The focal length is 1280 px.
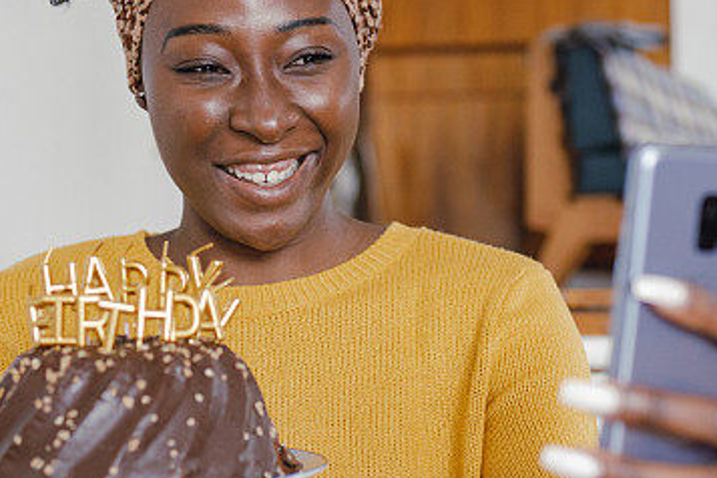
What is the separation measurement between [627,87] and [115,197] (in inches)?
60.5

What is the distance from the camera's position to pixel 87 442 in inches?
31.4

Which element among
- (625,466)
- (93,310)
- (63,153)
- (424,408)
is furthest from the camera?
(63,153)

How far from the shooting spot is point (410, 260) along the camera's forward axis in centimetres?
115

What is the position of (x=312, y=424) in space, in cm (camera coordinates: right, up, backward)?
(-4, -16, -109)

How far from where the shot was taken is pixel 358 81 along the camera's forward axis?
3.69ft

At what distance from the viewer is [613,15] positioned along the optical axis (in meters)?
4.99

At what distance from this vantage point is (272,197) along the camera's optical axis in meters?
1.07

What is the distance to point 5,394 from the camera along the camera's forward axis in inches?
33.6

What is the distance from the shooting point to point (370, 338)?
3.63ft

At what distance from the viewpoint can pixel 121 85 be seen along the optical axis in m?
3.11

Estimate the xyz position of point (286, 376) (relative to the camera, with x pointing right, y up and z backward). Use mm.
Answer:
(-62, -118, -1100)

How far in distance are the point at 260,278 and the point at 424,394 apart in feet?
0.61

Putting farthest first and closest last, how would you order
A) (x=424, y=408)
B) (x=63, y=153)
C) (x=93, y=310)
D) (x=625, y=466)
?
(x=63, y=153), (x=424, y=408), (x=93, y=310), (x=625, y=466)

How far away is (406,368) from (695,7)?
4934 millimetres

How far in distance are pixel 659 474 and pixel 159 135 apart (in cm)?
62

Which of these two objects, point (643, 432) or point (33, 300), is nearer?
point (643, 432)

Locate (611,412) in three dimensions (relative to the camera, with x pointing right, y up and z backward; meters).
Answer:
(0.11, -0.08, -0.58)

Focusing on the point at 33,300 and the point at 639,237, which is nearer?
the point at 639,237

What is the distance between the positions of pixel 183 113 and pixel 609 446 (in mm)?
554

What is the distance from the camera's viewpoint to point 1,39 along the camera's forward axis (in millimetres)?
2388

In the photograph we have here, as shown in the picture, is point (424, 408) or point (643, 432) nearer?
point (643, 432)

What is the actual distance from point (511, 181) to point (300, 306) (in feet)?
12.4
